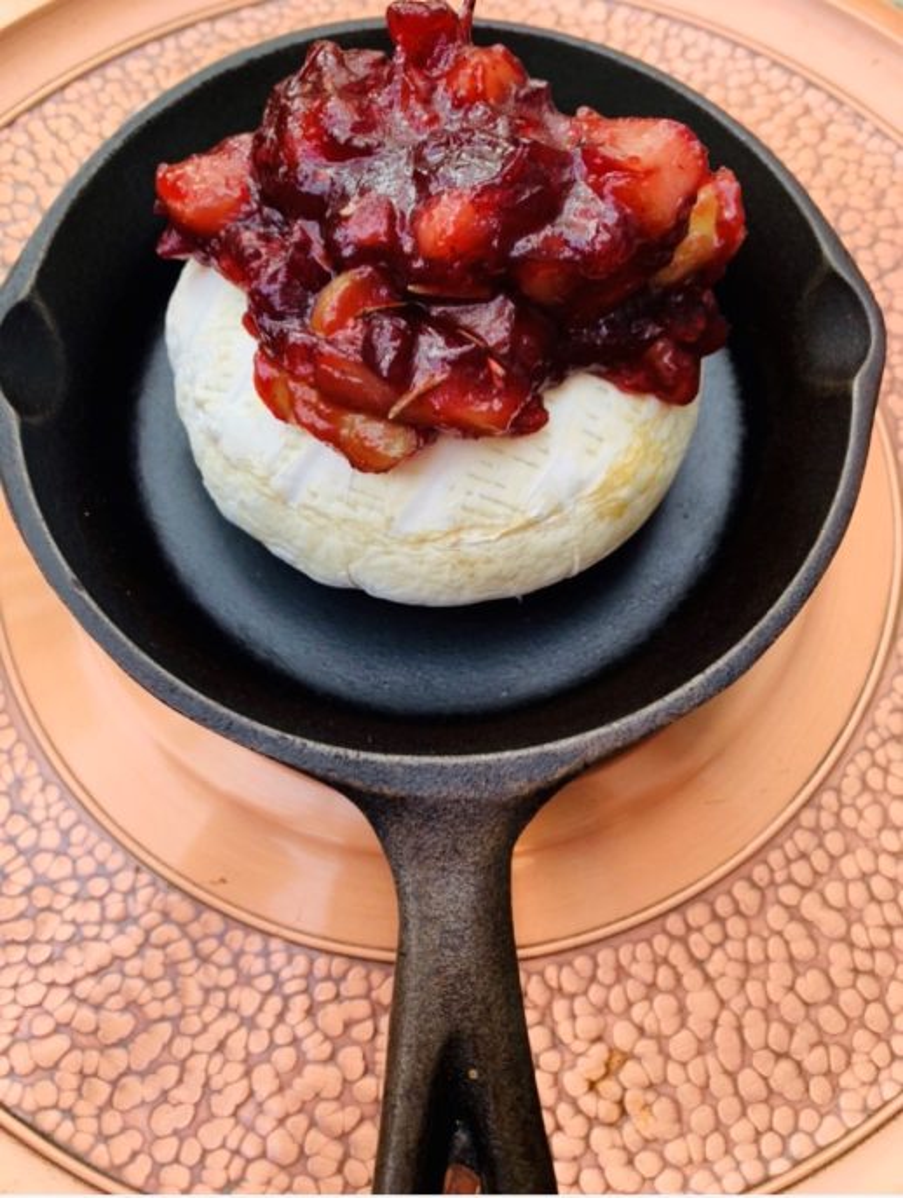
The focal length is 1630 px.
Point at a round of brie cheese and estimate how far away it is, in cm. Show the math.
Pixel: (433, 492)
Endpoints: (187, 429), (642, 518)
Size in pixels = √((642 - 187)² + (518 - 429)²) = 464 px
True size ≈ 9.5 cm
Distance from the camera = focal length · true size / size in pixels = 1630 · 9.5 / 464 = 33.4 cm
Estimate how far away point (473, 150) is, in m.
0.306
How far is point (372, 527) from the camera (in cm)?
33.0
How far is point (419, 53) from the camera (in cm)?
32.5
